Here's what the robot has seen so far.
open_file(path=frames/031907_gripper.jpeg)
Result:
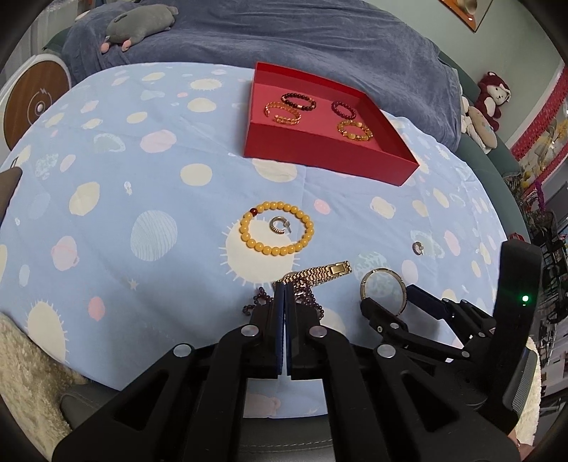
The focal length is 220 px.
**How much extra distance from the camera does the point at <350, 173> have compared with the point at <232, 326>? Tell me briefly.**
It's 12.7 centimeters deeper.

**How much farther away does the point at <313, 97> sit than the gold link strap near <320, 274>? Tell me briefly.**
My estimate is 19.3 centimeters.

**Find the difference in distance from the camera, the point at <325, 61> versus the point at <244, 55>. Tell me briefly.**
Just about 10.4 centimeters.

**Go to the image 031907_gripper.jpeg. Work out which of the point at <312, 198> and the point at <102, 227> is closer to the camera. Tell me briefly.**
the point at <102, 227>

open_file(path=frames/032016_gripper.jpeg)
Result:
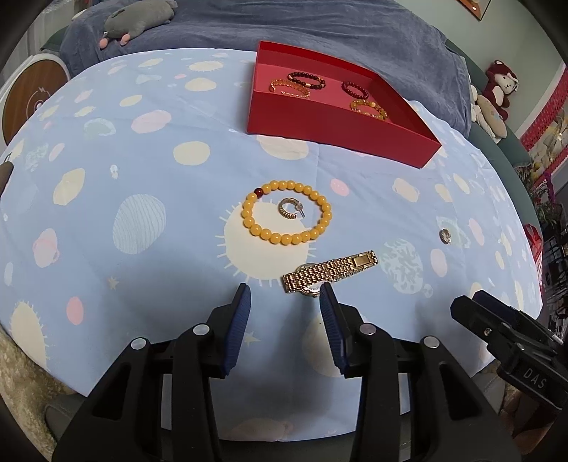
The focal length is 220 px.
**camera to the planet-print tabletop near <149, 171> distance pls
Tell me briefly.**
15.3 centimeters, roughly.

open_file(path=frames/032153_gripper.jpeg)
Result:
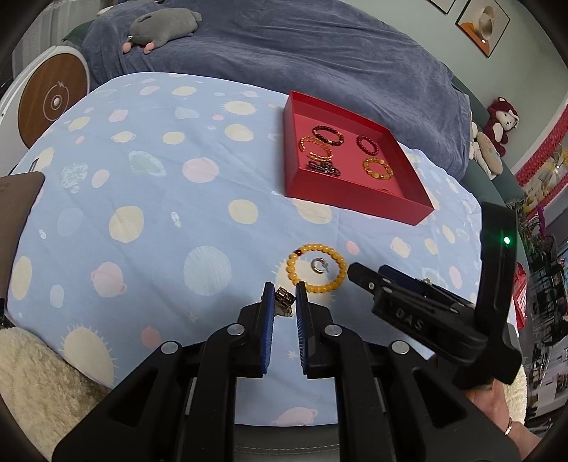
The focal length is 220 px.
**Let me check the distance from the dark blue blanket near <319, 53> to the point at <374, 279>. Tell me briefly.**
Best guess: 123.7 centimeters.

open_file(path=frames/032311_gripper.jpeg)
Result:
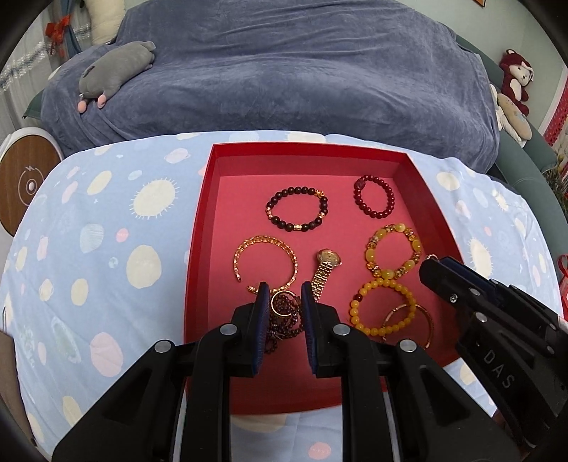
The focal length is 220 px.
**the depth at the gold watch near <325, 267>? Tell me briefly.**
The depth is 19.4 centimeters.

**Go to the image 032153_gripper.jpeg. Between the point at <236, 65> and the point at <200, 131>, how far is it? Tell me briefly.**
That's roughly 65.5 centimeters.

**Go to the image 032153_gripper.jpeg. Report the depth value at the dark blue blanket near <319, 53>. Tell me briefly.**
It's about 88.5 centimeters away.

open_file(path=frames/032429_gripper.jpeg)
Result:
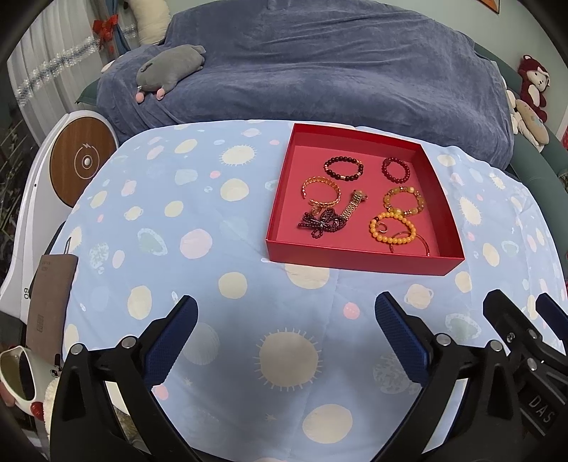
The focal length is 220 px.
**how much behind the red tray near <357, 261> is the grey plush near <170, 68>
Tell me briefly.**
The grey plush near <170, 68> is 50.7 centimeters farther back.

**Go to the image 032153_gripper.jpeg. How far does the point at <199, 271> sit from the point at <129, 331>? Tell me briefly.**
About 8.8 centimeters apart.

